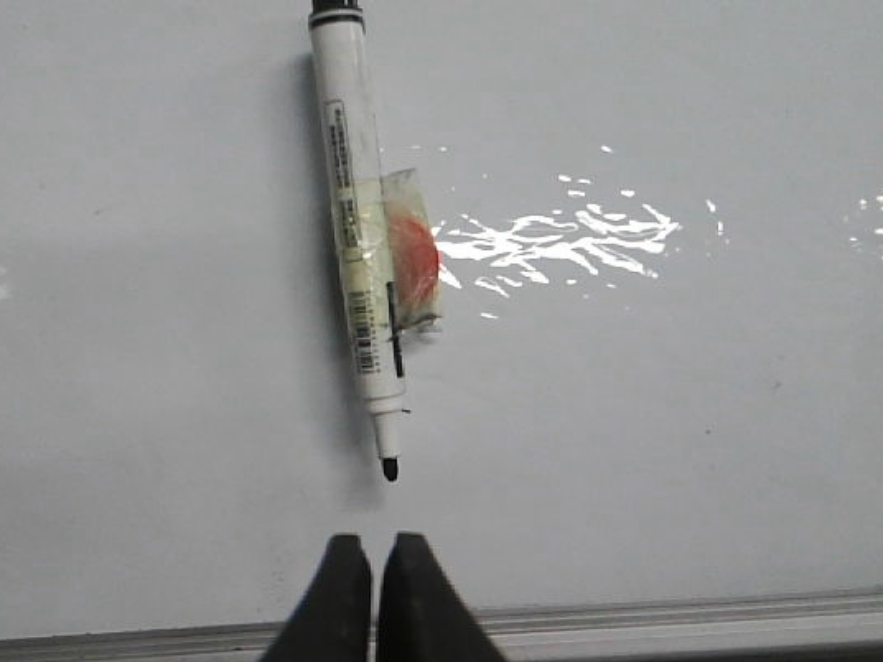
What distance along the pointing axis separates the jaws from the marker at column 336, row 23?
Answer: 13.5 centimeters along the approach axis.
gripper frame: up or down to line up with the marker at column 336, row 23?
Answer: Move up.
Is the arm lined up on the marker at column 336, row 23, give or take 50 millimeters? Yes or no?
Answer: no
